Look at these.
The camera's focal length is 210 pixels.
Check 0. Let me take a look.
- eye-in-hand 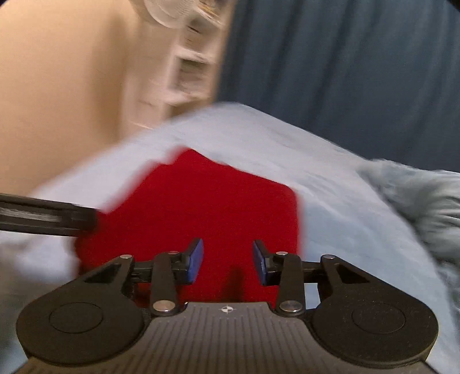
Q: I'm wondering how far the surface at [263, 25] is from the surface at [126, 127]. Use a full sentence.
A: The surface at [263, 25] lies at a distance from the surface at [126, 127] of about 975 millimetres.
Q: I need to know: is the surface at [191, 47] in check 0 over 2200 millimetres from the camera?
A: no
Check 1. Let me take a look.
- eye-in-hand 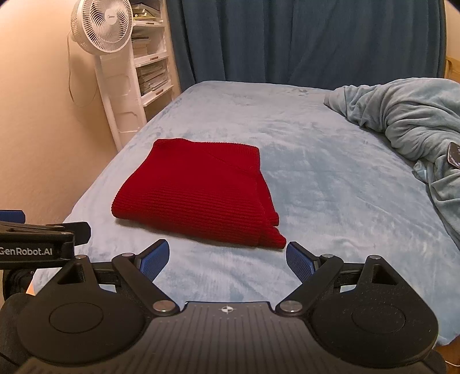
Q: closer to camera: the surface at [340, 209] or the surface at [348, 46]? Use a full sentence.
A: Of the surface at [340, 209] and the surface at [348, 46], the lower depth value goes to the surface at [340, 209].
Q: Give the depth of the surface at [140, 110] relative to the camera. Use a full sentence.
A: In camera coordinates, the surface at [140, 110] has a depth of 1045 millimetres.
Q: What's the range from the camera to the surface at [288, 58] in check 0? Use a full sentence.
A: From where the picture was taken, the surface at [288, 58] in check 0 is about 1060 millimetres away.
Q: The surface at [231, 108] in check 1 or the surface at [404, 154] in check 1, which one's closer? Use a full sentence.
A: Weighing the surface at [404, 154] in check 1 against the surface at [231, 108] in check 1 for camera distance, the nearer is the surface at [404, 154] in check 1.
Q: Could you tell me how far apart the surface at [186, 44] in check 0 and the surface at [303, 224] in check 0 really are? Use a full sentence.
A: In the real scene, the surface at [186, 44] in check 0 and the surface at [303, 224] in check 0 are separated by 1041 millimetres, point to point.
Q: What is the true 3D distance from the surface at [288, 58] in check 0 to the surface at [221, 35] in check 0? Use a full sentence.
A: The actual distance between the surface at [288, 58] in check 0 and the surface at [221, 35] in check 0 is close to 438 millimetres.
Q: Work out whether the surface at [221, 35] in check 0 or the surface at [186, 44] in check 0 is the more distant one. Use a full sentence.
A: Of the two, the surface at [221, 35] in check 0 and the surface at [186, 44] in check 0, the farther is the surface at [221, 35] in check 0.
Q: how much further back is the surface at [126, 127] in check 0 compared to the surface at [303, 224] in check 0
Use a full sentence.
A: From the camera, the surface at [126, 127] in check 0 is more distant than the surface at [303, 224] in check 0 by 398 millimetres.
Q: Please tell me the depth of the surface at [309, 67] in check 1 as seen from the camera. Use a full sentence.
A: The depth of the surface at [309, 67] in check 1 is 1158 millimetres.
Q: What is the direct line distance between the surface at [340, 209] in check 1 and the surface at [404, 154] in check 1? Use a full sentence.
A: The distance separating the surface at [340, 209] in check 1 and the surface at [404, 154] in check 1 is roughly 452 millimetres.
